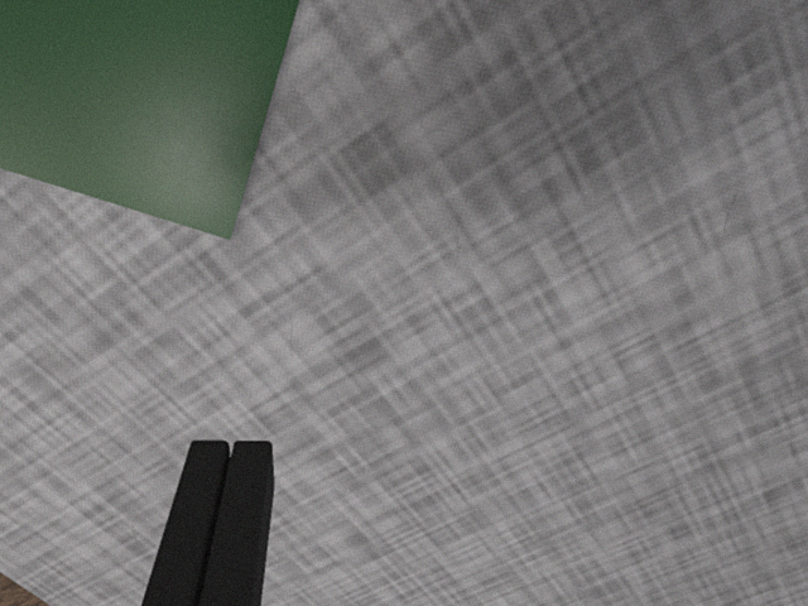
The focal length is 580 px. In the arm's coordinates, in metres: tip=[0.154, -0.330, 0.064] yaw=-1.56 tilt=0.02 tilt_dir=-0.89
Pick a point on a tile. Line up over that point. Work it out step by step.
Tile: at (126, 97)
Going straight down, the gripper lands at: (271, 266)
Offset right in the picture ≈ -0.047 m
Offset up in the picture ≈ 0.066 m
Picture right, in the arm's axes = (cos(yaw), sin(yaw)) = (cos(-1.56), sin(-1.56)) = (0.011, -1.000)
Picture up, in the arm's axes = (-sin(yaw), cos(yaw)) = (1.000, 0.011)
Move = offset right × picture right + offset up × picture up = -0.047 × (0.011, -1.000) + 0.066 × (1.000, 0.011) = (0.065, 0.048) m
New position = tip + move = (0.154, -0.330) + (0.065, 0.048) = (0.219, -0.282) m
Length of the move = √(0.065² + 0.048²) = 0.081 m
Lined up already (within 0.02 m)? 0.081 ≥ 0.02, so no
